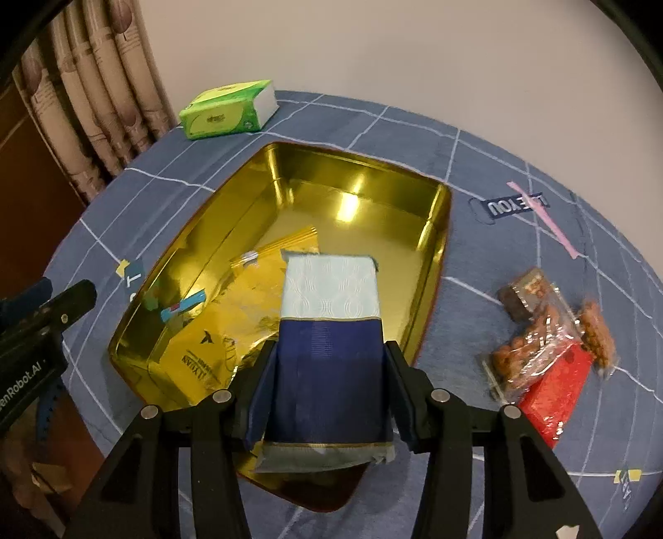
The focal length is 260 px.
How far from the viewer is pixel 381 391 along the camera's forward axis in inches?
4.02

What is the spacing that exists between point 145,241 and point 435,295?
0.279 m

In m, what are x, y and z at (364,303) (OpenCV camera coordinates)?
(0.017, 0.010, 0.124)

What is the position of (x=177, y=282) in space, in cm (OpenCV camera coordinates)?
(-12.0, 0.0, 17.6)

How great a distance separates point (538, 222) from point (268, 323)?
0.315m

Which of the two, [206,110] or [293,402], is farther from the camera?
[206,110]

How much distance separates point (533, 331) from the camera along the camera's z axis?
0.147m

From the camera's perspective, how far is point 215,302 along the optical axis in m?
0.155

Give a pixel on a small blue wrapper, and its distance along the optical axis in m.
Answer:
[184,307], 0.166 m

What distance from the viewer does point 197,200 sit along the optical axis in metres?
0.246

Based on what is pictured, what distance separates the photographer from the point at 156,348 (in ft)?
0.547

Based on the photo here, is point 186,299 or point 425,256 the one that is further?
point 425,256

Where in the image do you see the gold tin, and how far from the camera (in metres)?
(356, 207), 0.231 metres

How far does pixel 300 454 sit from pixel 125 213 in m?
0.353

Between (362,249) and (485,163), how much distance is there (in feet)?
0.799

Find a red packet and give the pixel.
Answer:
[555,390]

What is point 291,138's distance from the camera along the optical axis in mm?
300

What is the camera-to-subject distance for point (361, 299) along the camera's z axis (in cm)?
12.4

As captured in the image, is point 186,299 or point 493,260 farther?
point 493,260

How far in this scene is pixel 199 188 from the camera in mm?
258
